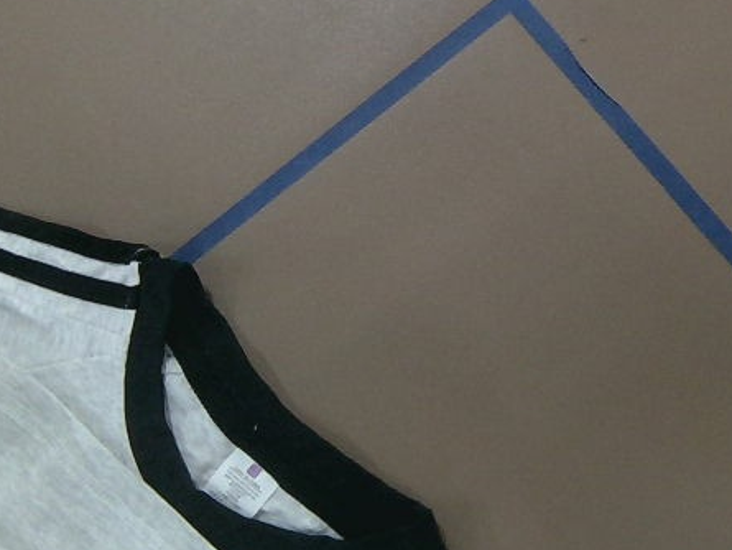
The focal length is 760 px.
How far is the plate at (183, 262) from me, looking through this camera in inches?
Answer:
no plate in view
Depth of the collar at (262, 460) from the viewer in inches?
Answer:
about 13.5 inches
